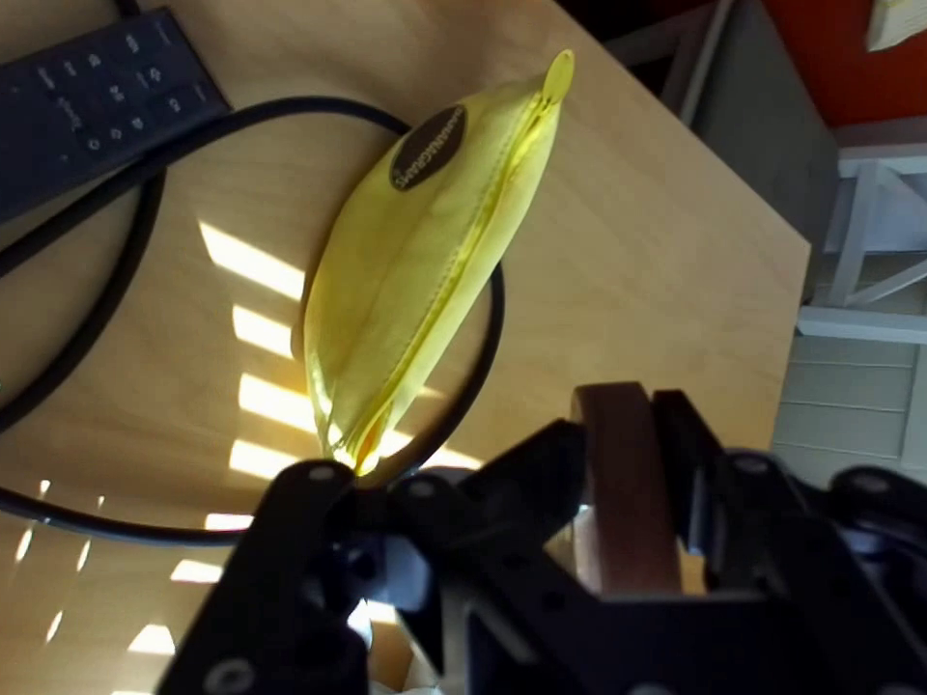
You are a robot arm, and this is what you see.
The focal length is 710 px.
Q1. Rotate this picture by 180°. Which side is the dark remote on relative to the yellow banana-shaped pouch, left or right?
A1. Right.

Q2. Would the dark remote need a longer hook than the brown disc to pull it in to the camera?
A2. Yes.

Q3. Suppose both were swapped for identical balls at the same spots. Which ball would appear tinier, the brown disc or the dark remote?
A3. The dark remote.

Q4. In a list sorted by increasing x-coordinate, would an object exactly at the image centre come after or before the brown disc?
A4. Before.

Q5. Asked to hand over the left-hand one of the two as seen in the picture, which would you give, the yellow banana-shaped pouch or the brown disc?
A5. The yellow banana-shaped pouch.

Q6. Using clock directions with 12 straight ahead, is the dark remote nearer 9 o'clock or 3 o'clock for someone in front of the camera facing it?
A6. 3 o'clock.

